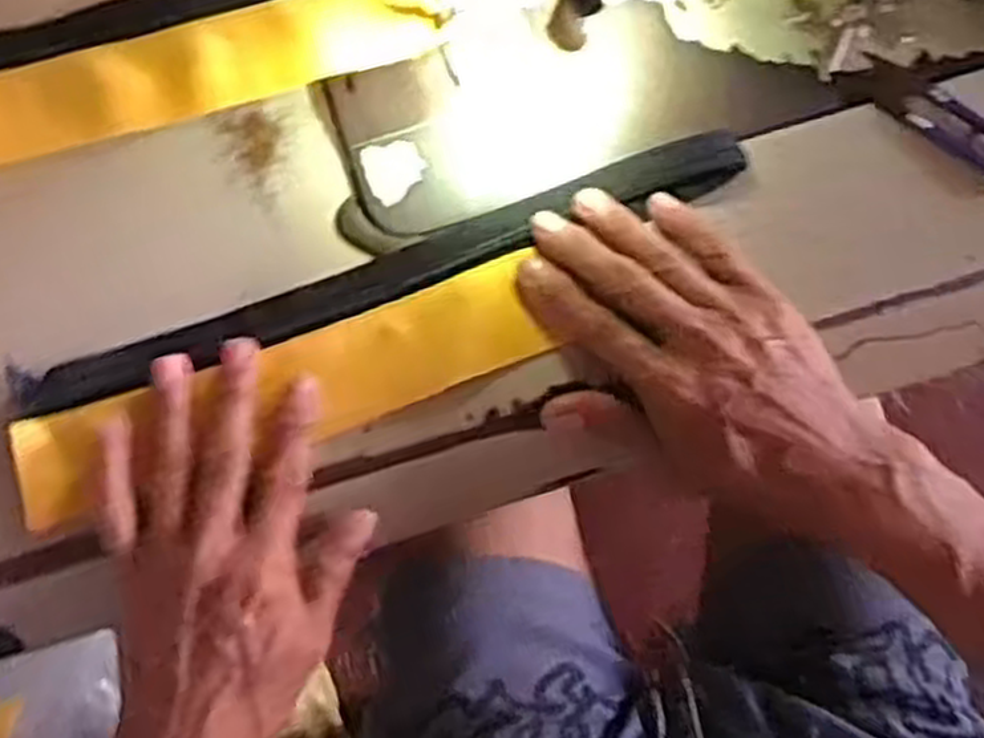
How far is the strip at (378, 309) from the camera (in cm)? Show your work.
Edges: (6, 429), (750, 160)
Actual span ≈ 35.6 cm
Span in pixels = √((750 - 6)² + (429 - 160)²) = 791 px
Focal length ≈ 1030 px
Depth = focal length × actual span / span in pixels = 1030 × 35.6 / 791 = 46.4 cm
